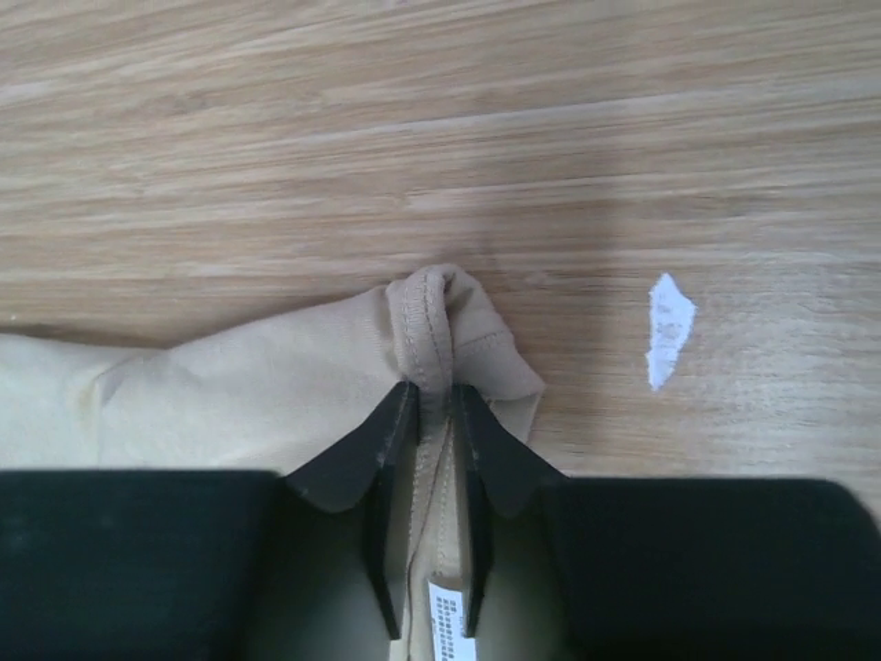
Q1. Toward the cloth @ (264, 393): must the small white neck label @ (448, 609) shift left or right in the frame?
A1. left

Q2. With a forward move of 3 centimetres, do the fingertips end up beyond where they'd be level with the cloth @ (264, 393)? (yes/no)
A2. yes

Q3. On the screen, to get to the cloth @ (264, 393), which vertical direction does the small white neck label @ (448, 609) need to take?
A3. up

